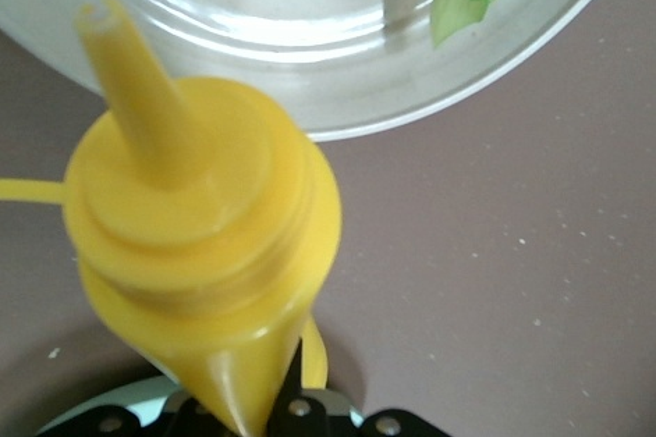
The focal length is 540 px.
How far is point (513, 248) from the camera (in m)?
0.257
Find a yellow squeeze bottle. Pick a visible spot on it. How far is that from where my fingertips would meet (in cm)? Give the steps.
Where the fingertips would meet: at (268, 368), depth ≈ 16.4 cm
Yellow squeeze bottle: at (204, 208), depth ≈ 7.5 cm
Ahead = object depth - fingertip depth = 7.5 - 16.4 = -8.9 cm
Right of the fingertips ≈ -0.3 cm
Down from the fingertips ≈ -5.5 cm
Total distance = √(ahead² + right² + down²) = √((-8.9)² + (-0.3)² + (-5.5)²) = 10.5 cm
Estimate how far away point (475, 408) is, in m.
0.333
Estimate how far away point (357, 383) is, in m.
0.286
